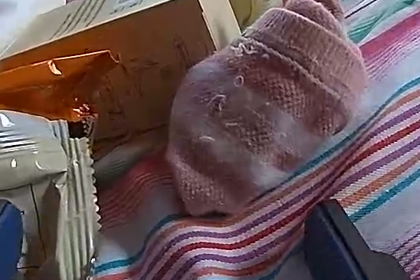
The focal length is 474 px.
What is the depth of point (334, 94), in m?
0.130
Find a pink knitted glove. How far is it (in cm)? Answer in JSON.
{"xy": [263, 92], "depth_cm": 13.1}
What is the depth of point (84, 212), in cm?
13.9
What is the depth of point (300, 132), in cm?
13.1
